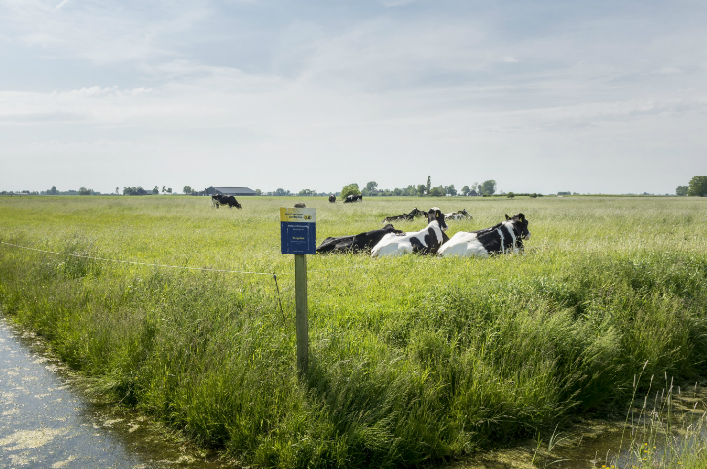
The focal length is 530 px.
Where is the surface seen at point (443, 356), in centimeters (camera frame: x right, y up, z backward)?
(100, -137, -593)

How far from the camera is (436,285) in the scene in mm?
8067

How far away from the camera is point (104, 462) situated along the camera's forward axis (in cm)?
464

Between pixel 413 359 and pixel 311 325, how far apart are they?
145 cm

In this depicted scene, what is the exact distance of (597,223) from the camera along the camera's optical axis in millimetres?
20641

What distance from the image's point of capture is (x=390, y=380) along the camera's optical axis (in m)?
5.24

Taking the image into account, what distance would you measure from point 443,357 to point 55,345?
6.26m

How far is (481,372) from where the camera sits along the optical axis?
18.4 feet

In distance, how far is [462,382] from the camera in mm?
5494

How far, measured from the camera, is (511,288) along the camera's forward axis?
303 inches

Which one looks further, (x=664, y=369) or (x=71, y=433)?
(x=664, y=369)

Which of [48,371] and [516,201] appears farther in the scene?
[516,201]

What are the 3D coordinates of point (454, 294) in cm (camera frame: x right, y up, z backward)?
(132, -81, -705)

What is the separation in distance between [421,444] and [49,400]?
14.9 feet

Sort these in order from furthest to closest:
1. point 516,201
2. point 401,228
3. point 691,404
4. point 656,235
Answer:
point 516,201, point 401,228, point 656,235, point 691,404

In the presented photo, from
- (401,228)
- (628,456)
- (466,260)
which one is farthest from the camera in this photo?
(401,228)

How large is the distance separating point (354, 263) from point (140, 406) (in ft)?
20.8

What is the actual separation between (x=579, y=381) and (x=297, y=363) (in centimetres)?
344

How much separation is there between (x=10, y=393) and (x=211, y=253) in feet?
22.8

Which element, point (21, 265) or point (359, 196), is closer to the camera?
point (21, 265)

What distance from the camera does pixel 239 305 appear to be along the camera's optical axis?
7.09 meters

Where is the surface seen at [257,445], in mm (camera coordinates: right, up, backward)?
(-889, -1953, -4722)

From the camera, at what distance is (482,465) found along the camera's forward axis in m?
4.86
